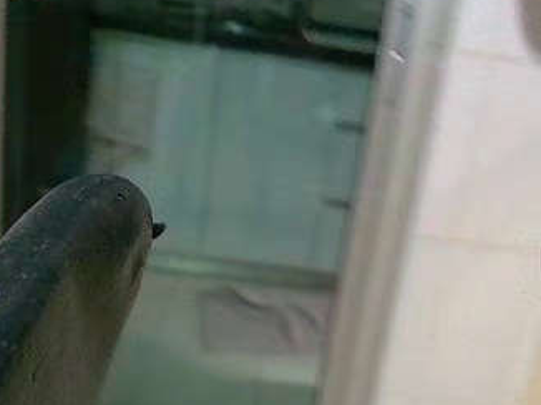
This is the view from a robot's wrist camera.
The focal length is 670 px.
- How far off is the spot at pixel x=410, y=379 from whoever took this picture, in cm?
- around 107 cm
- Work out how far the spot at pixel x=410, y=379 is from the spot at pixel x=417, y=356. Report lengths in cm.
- around 4 cm
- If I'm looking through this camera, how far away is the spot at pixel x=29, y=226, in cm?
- around 9 cm
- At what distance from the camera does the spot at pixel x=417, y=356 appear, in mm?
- around 1058 mm
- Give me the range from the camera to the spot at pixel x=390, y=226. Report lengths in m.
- around 1.06 m
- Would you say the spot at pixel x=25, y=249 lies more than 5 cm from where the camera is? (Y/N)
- Y
